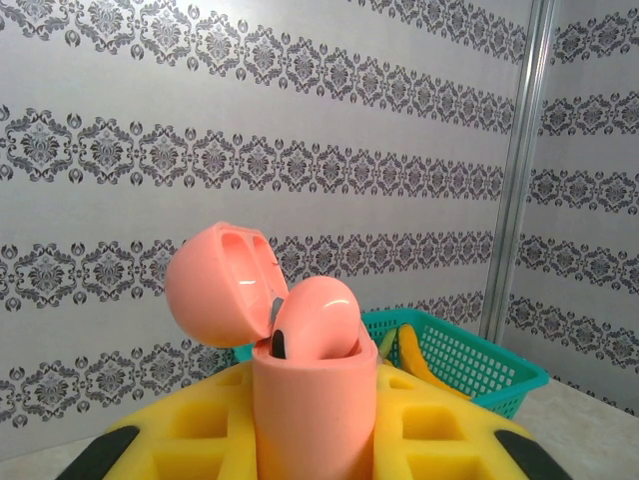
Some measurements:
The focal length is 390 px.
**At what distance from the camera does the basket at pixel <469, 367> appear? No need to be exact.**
578 mm.

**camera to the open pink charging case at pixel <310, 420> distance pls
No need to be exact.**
58 mm.

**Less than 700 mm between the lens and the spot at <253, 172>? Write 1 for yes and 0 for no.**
1

